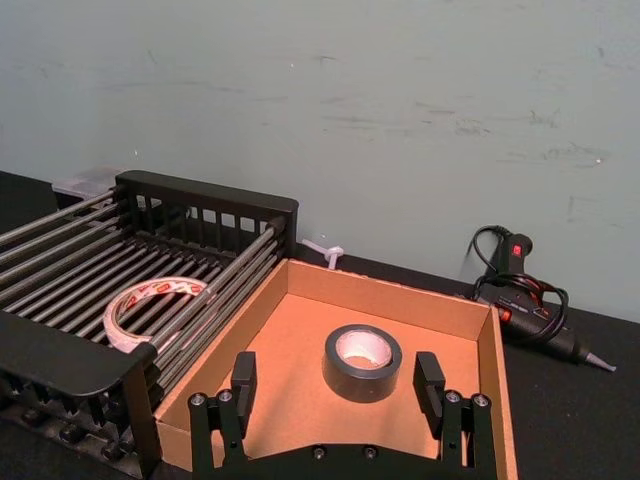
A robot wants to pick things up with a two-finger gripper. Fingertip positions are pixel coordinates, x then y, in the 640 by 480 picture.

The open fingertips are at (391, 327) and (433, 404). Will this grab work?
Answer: No

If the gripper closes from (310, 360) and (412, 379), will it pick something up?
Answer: Yes

